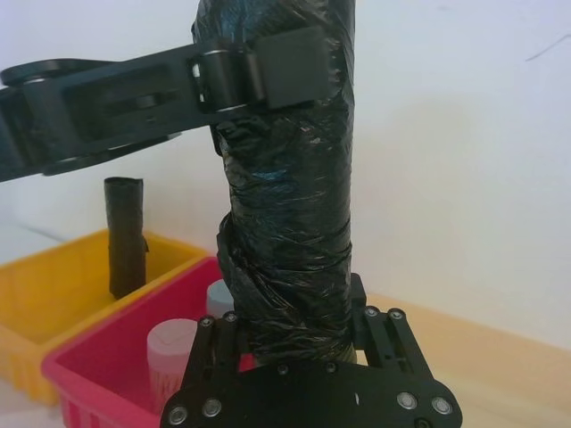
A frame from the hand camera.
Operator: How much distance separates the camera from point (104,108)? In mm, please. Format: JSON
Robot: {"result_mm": 87}
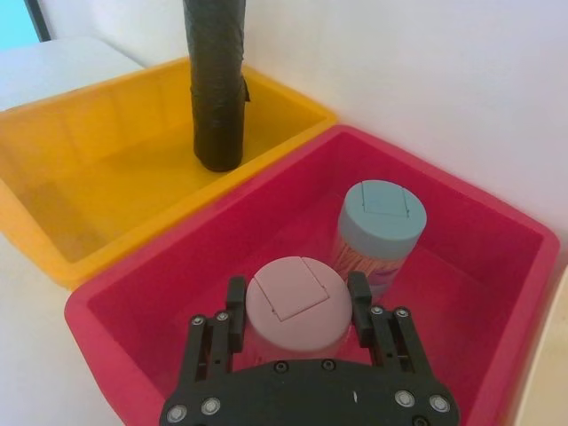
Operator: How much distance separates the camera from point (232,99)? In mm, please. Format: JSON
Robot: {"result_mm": 288}
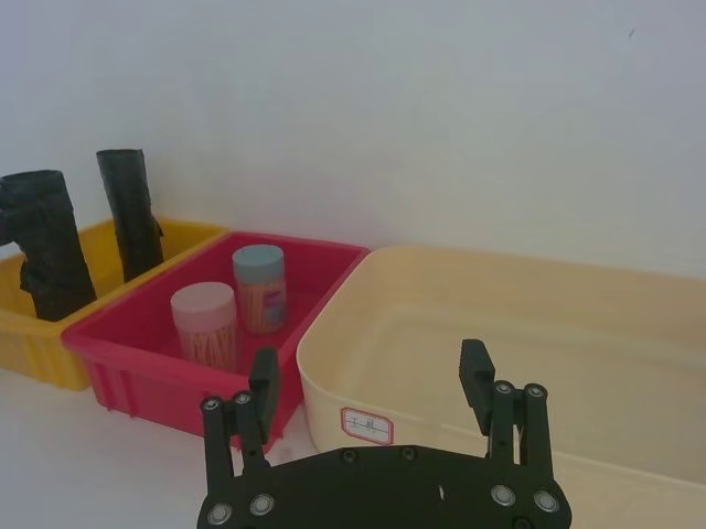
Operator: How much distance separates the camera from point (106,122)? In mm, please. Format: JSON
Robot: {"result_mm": 545}
